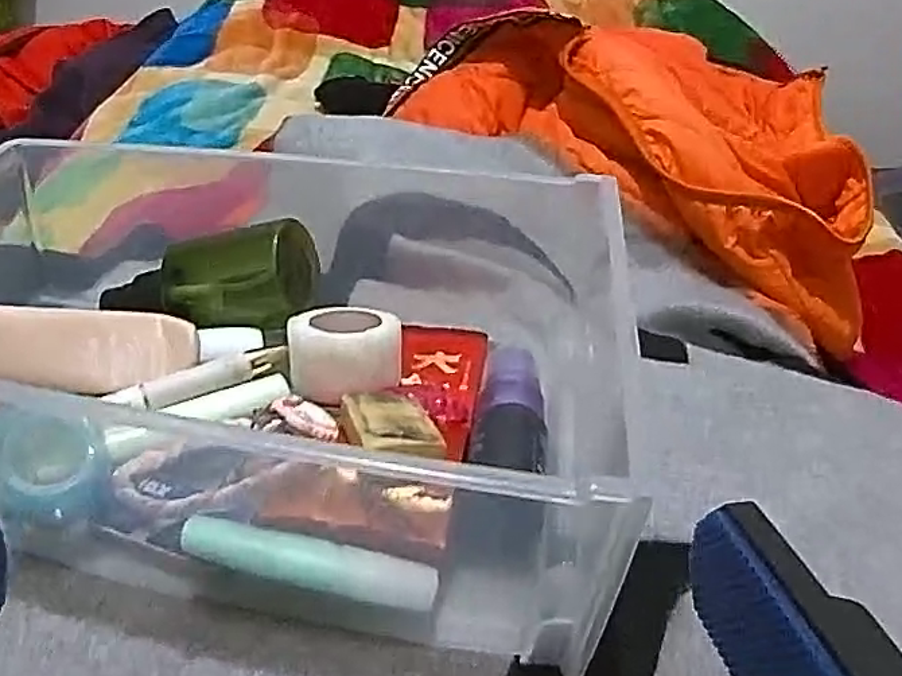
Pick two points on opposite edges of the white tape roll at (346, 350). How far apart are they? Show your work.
Real size: about 3.7 cm
Edge pixels: (290, 360), (400, 351)
Apparent size = sqrt((400 - 290)^2 + (360 - 351)^2) = 110 px
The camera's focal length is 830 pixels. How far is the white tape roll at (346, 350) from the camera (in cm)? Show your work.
Depth = focal length * real size / apparent size = 830 * 3.7 / 110 = 27.9 cm
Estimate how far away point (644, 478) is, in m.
0.168
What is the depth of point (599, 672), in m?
0.205
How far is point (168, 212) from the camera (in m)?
0.340
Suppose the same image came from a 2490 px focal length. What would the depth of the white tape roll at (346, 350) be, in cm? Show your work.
Depth = focal length * real size / apparent size = 2490 * 3.7 / 110 = 83.8 cm
